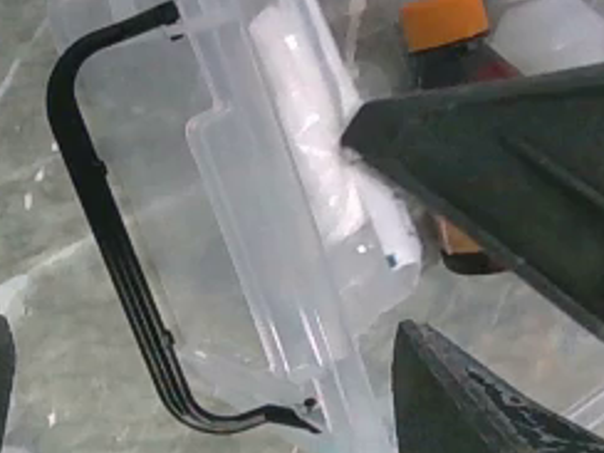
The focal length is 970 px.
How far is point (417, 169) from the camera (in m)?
0.23
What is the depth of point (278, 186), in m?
0.21
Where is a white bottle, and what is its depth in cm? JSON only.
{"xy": [545, 28], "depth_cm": 34.9}
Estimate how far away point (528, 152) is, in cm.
21.6
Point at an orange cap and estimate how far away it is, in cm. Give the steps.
Position in the image: (441, 18)
Endpoints: (404, 29), (483, 8)
Size in the image = sqrt((483 - 404)^2 + (29 - 8)^2) = 82 px
Actual size: about 2.8 cm
Depth = focal length * actual size / size in the image = 970 * 2.8 / 82 = 33.1 cm
